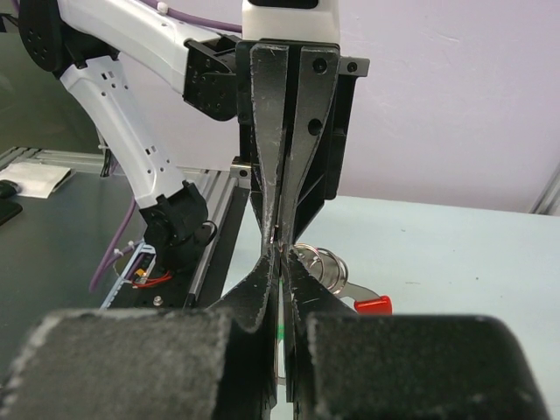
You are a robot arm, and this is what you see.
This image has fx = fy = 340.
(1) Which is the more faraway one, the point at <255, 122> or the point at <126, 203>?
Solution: point at <126, 203>
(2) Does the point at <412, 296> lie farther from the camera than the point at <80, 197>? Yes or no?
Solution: No
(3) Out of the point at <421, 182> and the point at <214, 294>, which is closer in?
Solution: point at <214, 294>
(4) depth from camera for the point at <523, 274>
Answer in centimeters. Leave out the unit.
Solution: 60.4
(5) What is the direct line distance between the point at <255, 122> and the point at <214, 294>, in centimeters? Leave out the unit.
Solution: 40.5
